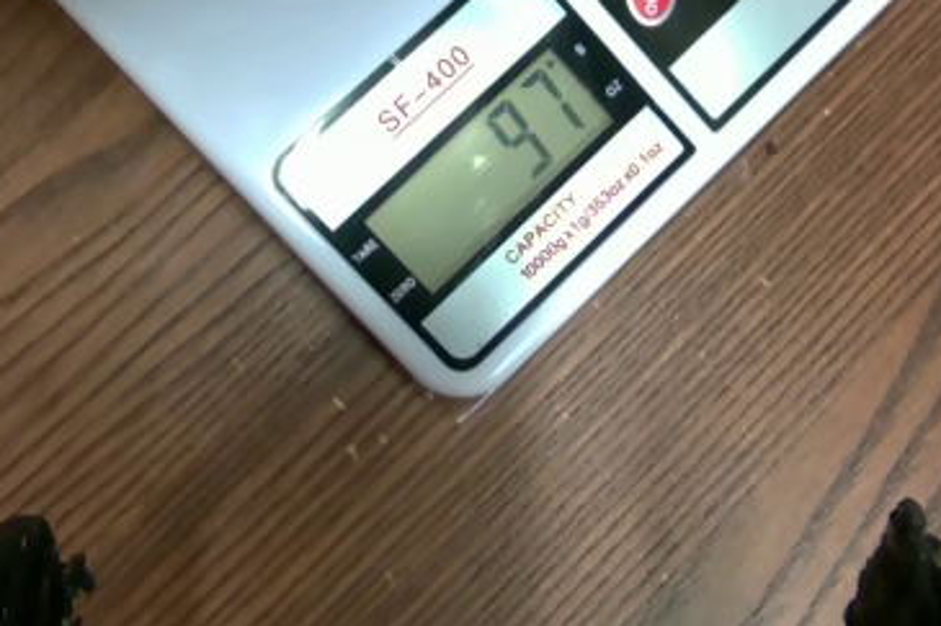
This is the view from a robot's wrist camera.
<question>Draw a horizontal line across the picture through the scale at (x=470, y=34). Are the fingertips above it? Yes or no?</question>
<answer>No</answer>
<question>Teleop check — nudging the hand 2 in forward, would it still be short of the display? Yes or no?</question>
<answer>Yes</answer>
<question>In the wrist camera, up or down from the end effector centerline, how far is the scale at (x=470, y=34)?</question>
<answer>Up by 1.6 in</answer>
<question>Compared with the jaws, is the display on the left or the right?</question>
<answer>Right</answer>
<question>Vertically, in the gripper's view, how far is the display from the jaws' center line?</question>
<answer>Up by 0.9 in</answer>
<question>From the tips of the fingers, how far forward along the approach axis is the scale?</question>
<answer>Approximately 3.9 in</answer>
